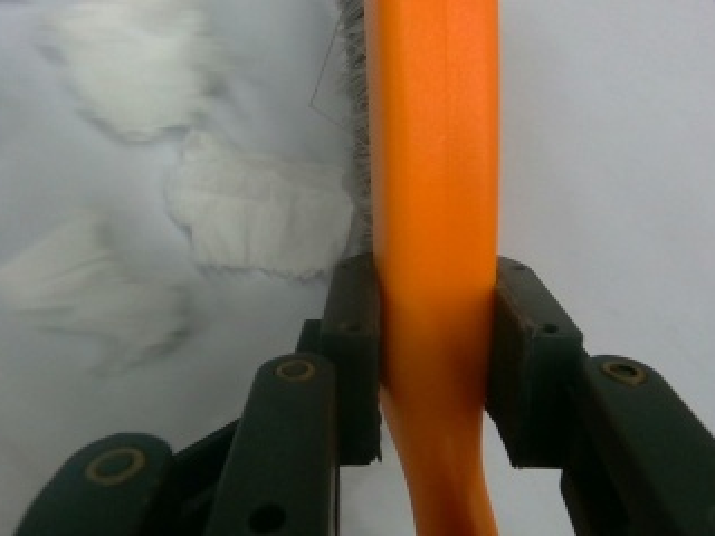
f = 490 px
nearer item, pixel 144,146 vs pixel 436,356 - pixel 436,356
the brush at 436,146 z-depth - 83 mm
pixel 68,63 z-depth - 150 mm
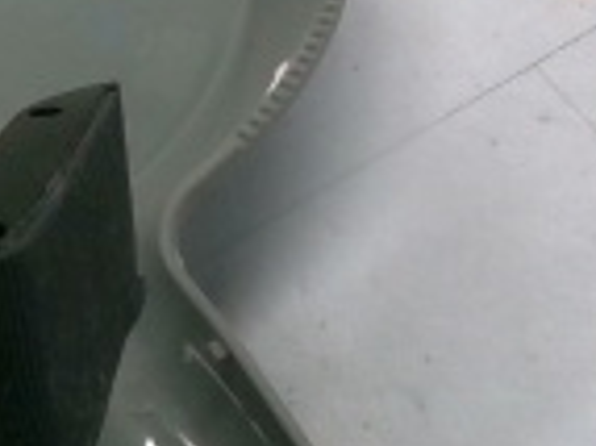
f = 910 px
nearer item, pixel 6,418 vs pixel 560,89 - pixel 6,418
pixel 502,102 z-depth - 178 mm
pixel 593,360 z-depth - 153 mm
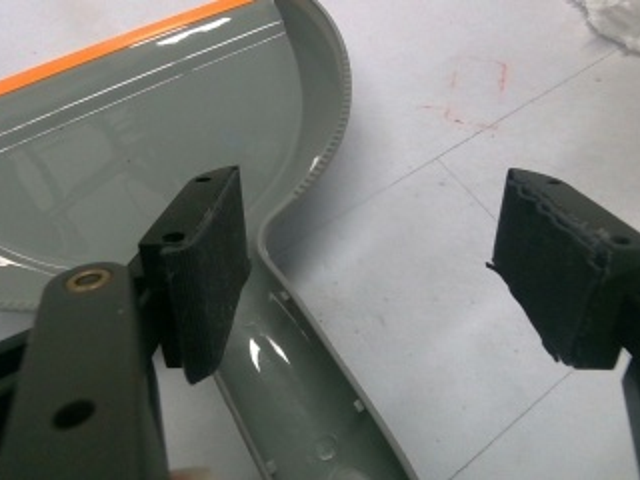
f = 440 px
nearer item, pixel 313,219 vs the dustpan handle at 313,401 - the dustpan handle at 313,401
pixel 587,423 z-depth - 133 mm
pixel 459,245 z-depth - 163 mm
